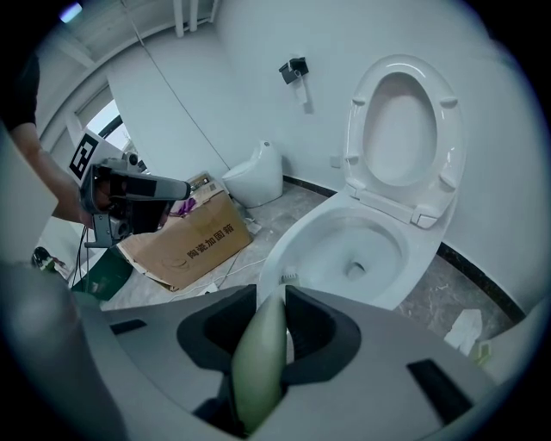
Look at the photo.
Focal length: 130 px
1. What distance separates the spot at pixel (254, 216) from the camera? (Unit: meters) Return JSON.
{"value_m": 1.322}
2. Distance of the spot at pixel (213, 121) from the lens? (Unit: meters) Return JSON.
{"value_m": 1.330}
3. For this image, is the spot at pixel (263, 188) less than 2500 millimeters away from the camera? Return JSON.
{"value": true}
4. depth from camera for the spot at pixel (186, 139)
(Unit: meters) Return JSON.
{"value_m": 1.292}
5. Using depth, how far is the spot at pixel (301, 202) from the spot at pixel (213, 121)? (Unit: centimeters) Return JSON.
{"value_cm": 150.7}
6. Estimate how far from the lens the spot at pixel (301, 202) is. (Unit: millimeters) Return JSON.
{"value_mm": 1244}
